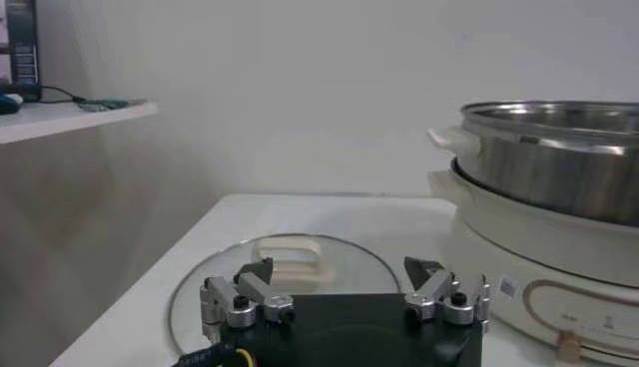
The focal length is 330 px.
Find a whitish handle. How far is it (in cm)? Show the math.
Location: (453, 139)
Opposite edges: (430, 140), (479, 140)
Size in the image = 479 - 430 = 49 px
Real size ≈ 5.0 cm
Distance from the camera = focal length × real size / size in the image = 330 × 5.0 / 49 = 33.7 cm
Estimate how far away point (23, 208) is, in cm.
83.2
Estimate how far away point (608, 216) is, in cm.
26.1
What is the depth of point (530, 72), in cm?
62.3
